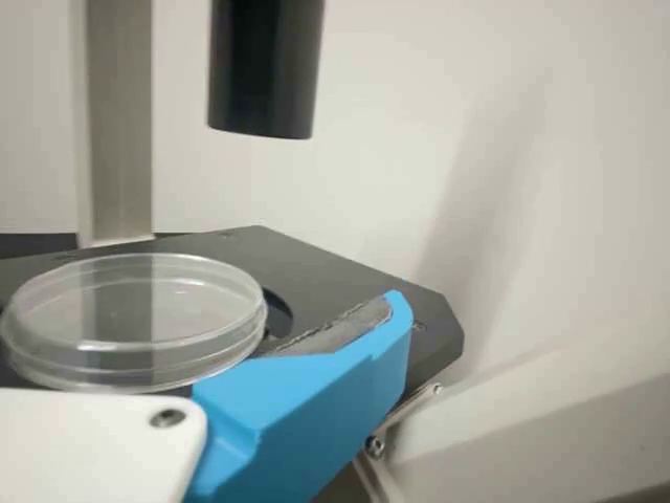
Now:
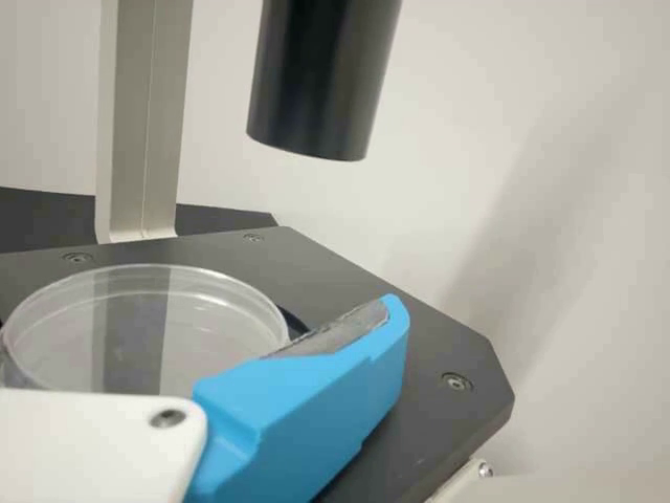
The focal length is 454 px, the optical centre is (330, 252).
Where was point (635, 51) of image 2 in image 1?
[579, 23]
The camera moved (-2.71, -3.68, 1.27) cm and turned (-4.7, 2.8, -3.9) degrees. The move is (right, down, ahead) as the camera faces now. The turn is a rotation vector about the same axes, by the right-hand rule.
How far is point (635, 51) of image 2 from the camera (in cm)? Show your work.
Match in image 1: (579, 23)
Lens distortion: small
Without the rotation = (579, 23) rotated by (4.7, -2.8, 3.9) degrees = (577, -1)
Shift in x = 577 - 635 = -58 px
Pixels from centre = 577 - 330 = 247 px
Depth = (focal length · move right - pixels from centre · move ahead) / shift = (454 · (-2.71) - 247 · 1.27) / (-58) = (-1230.34 - 313.69) / (-58) = -1544.03 / (-58) = 26.6 cm
